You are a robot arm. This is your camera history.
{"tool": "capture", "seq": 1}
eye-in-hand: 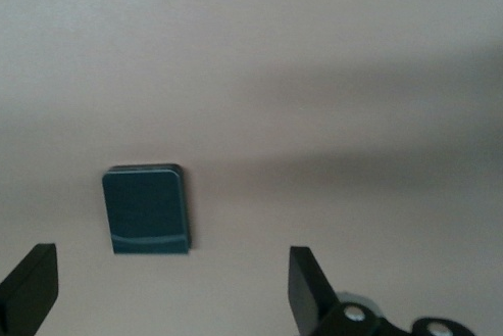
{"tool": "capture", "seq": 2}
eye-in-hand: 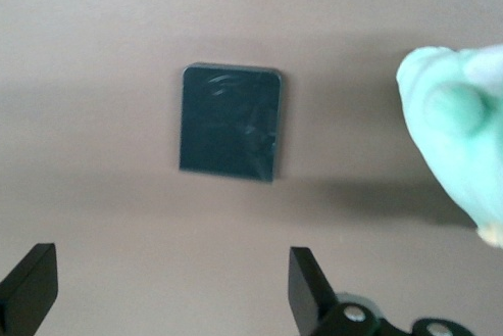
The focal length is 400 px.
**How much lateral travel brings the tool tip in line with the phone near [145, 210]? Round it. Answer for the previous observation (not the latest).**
Left: 4 cm

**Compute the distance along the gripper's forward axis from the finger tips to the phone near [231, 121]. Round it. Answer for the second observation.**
~14 cm

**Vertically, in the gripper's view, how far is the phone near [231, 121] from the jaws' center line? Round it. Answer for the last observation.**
Up: 4 cm

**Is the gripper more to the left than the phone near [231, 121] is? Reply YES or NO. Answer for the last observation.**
YES

